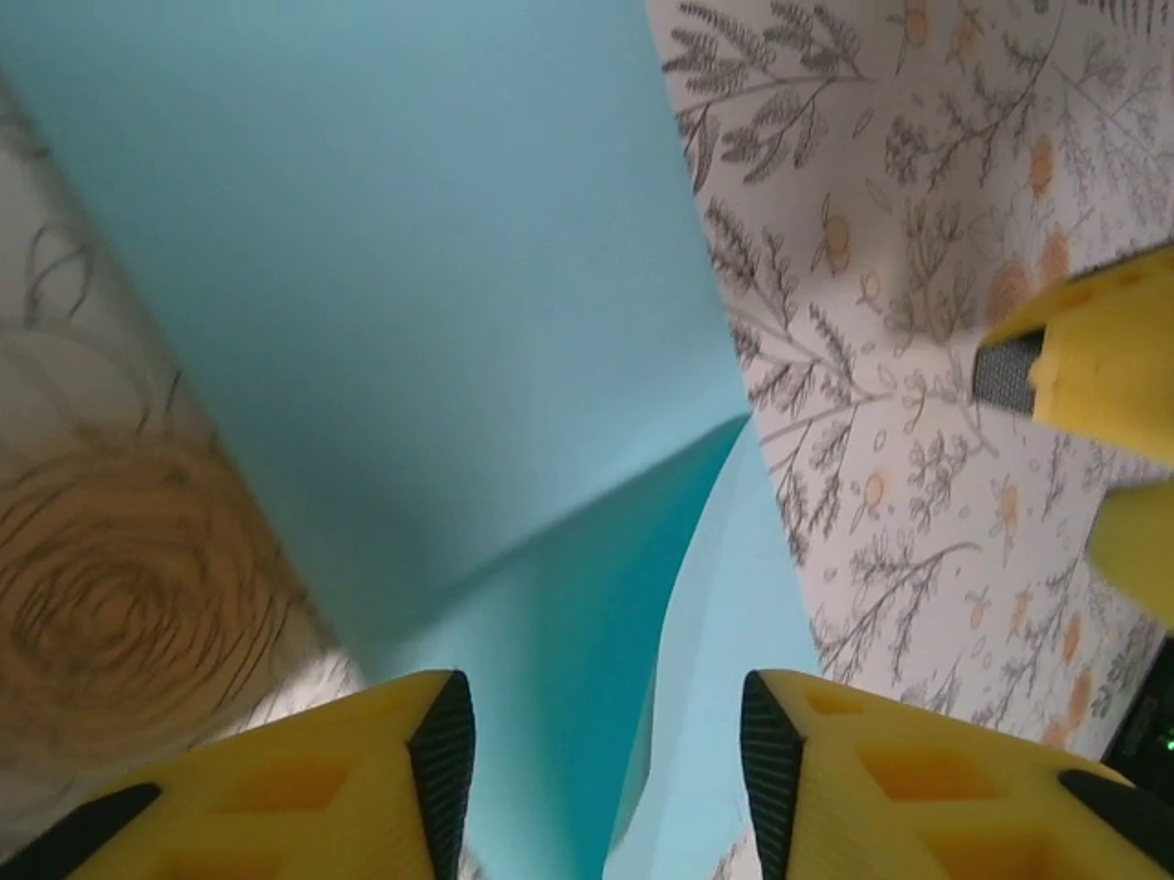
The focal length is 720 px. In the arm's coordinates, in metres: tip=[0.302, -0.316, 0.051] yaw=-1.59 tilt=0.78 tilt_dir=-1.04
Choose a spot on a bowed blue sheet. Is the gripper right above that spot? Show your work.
Bowed blue sheet: at (400, 224)
Where the gripper would land: (477, 636)
Error right in the image ≈ -0.012 m
Error up in the image ≈ 0.066 m
Image right, in the arm's axes = (cos(yaw), sin(yaw)) = (cos(-1.59), sin(-1.59)) = (-0.019, -1.000)
Image up, in the arm's axes = (-sin(yaw), cos(yaw)) = (1.000, -0.019)
Move = error right · image right + error up · image up = -0.012 · (-0.019, -1.000) + 0.066 · (1.000, -0.019) = (0.066, 0.011) m
Goal = tip + move = (0.302, -0.316) + (0.066, 0.011) = (0.368, -0.305) m
Length of the move = √(0.066² + 0.011²) = 0.067 m
Lined up (within 0.02 m)? 0.067 ≥ 0.02, so no
